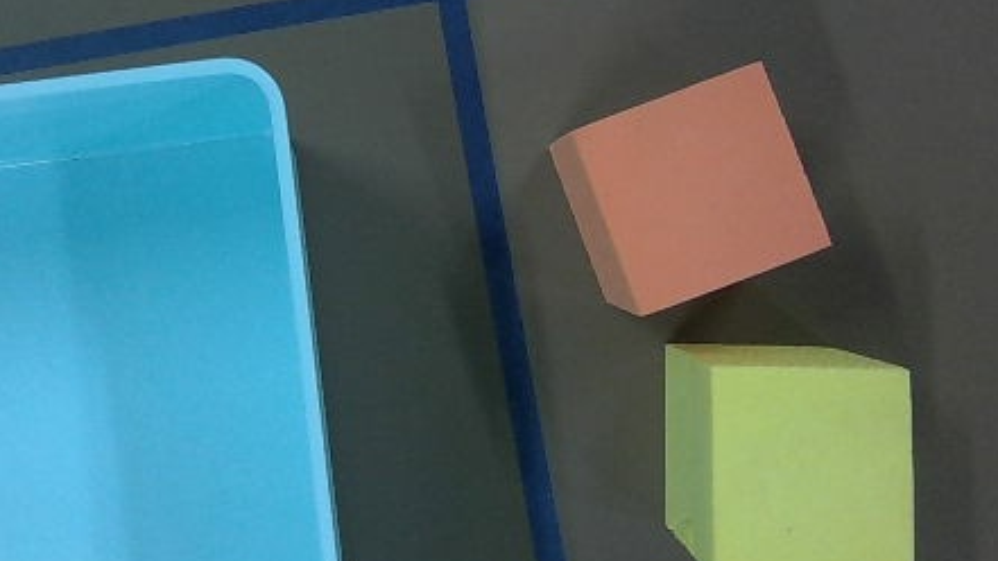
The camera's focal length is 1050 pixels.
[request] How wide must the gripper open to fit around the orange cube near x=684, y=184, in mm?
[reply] Approximately 71 millimetres.
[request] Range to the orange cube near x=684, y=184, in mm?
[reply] The orange cube near x=684, y=184 sits about 322 millimetres away.
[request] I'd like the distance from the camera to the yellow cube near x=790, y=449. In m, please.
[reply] Roughly 0.319 metres.
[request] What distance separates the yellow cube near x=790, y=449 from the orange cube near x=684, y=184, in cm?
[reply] roughly 8.6 centimetres
